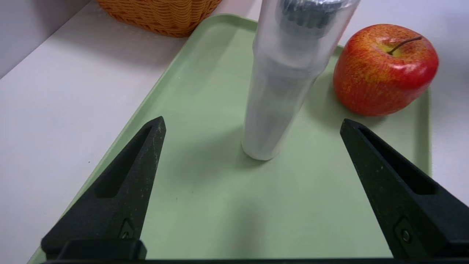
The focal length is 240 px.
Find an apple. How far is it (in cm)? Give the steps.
Pixel: (386, 67)
Edges: (342, 51), (423, 91)
Span in pixels = sqrt((423 - 342)^2 + (91 - 51)^2) = 90 px
Actual span: about 7.3 cm
Depth = focal length * actual span / span in pixels = 240 * 7.3 / 90 = 19.5 cm
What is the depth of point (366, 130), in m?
0.11
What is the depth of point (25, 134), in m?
0.23
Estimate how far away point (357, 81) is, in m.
0.20
